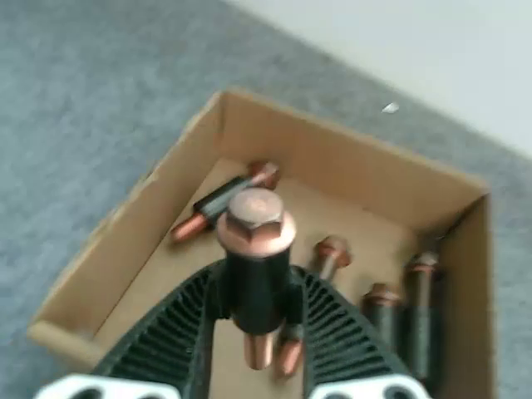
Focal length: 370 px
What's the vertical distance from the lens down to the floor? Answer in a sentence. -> The camera is at 17.9 cm.
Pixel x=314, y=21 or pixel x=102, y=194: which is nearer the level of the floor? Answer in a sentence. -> Pixel x=102, y=194 is lower.
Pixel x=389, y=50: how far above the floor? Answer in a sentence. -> Its height is 2.9 cm.
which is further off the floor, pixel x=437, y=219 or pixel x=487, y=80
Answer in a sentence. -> It's pixel x=487, y=80.
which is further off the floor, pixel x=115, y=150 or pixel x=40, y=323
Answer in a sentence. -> Pixel x=40, y=323 is higher.
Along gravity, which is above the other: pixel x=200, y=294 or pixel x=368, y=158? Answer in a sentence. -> Pixel x=200, y=294 is higher.
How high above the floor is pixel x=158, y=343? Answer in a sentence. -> Its height is 8.9 cm.
